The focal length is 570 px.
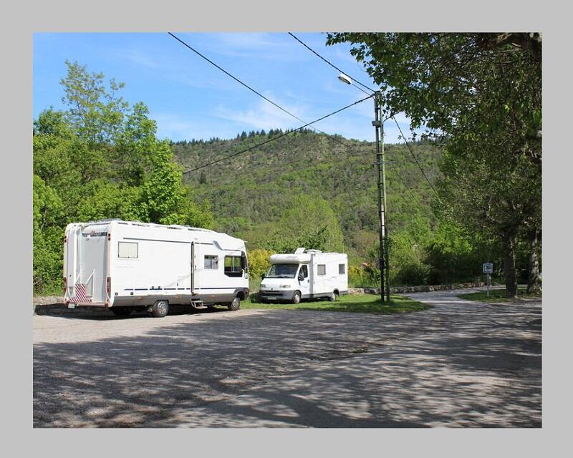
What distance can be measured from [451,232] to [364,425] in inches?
1843

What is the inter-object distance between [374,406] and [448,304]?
22.4 metres

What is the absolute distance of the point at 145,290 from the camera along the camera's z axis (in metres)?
18.6

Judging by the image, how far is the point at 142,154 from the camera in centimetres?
3900

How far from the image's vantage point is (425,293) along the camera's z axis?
41.1 m

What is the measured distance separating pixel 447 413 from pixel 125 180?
3548 centimetres

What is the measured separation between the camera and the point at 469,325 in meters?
17.5

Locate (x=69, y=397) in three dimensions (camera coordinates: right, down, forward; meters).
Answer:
(-2.81, 2.19, 7.35)

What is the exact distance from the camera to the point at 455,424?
6094 millimetres

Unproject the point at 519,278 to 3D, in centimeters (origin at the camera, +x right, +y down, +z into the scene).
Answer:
(2251, 481, 5469)

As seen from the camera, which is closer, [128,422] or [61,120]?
[128,422]

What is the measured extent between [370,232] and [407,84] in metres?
58.7

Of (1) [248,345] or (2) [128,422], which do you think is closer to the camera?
(2) [128,422]

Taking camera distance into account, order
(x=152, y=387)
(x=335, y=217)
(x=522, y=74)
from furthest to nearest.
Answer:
1. (x=335, y=217)
2. (x=522, y=74)
3. (x=152, y=387)

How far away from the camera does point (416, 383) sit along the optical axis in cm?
824

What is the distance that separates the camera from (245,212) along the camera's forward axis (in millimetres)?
70625

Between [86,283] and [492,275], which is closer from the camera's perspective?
[86,283]

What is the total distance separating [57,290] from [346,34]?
16.3 metres

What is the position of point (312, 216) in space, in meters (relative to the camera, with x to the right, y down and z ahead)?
(2.78, -1.33, 60.16)

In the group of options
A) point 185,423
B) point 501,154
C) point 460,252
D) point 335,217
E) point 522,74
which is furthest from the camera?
point 335,217

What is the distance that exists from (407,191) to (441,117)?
60409 mm

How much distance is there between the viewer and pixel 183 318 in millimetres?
19359

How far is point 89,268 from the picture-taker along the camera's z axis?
58.3ft
